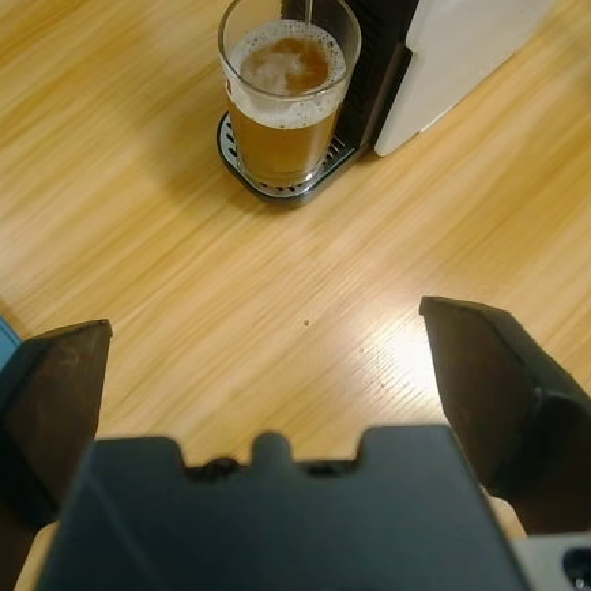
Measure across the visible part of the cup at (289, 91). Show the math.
Real size ~ 6.2 cm
Endpoints: (226, 91), (345, 91)
Apparent size = 345 - 226 = 119 px
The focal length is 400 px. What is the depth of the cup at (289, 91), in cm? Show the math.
Depth = focal length * real size / apparent size = 400 * 6.2 / 119 = 20.8 cm
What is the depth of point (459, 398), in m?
0.10
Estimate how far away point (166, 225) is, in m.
0.30
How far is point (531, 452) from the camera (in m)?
0.08
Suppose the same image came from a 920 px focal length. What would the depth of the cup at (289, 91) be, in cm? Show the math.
Depth = focal length * real size / apparent size = 920 * 6.2 / 119 = 47.9 cm
